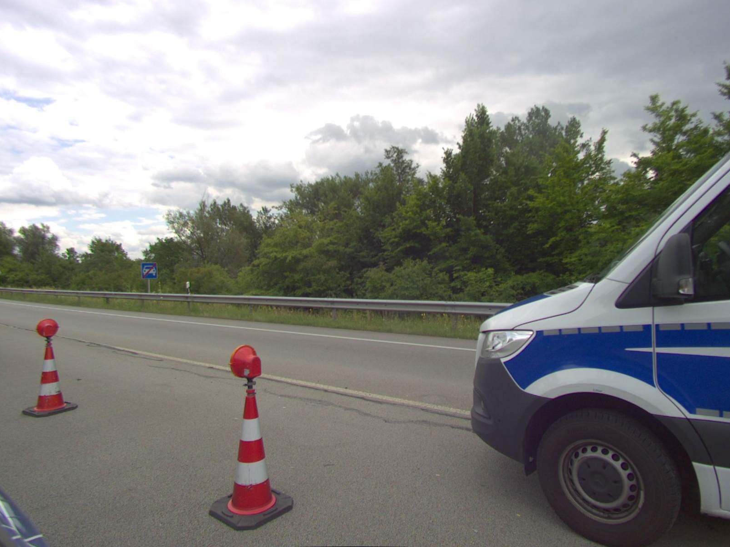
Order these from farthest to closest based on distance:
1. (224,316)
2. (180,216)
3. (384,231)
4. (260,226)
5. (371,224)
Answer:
(260,226)
(180,216)
(371,224)
(384,231)
(224,316)

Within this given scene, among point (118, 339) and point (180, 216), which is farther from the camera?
point (180, 216)

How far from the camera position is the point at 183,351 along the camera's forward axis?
30.6 ft

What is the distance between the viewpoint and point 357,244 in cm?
2285

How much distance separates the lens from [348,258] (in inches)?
840

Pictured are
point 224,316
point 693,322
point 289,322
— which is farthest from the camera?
point 224,316

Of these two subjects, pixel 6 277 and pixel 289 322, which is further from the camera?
pixel 6 277

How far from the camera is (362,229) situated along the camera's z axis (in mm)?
22083

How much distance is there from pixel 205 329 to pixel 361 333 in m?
4.76

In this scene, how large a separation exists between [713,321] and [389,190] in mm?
19965

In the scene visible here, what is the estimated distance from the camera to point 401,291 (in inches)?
633

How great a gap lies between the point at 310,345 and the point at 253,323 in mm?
5330

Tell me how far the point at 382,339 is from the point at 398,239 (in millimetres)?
9145

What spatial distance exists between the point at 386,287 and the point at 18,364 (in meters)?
11.4

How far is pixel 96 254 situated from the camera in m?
58.3

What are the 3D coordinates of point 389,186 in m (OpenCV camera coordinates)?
(1.16, -4.00, 21.42)

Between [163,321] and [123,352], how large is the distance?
6.78m

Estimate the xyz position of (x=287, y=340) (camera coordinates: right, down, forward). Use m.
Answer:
(-1.80, 1.51, 10.50)

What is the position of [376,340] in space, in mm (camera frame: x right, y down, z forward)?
(259, 1489, 10439)

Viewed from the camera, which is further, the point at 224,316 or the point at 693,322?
the point at 224,316

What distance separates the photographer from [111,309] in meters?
21.8

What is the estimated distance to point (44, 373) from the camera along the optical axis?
714 cm

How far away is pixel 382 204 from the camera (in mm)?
21709
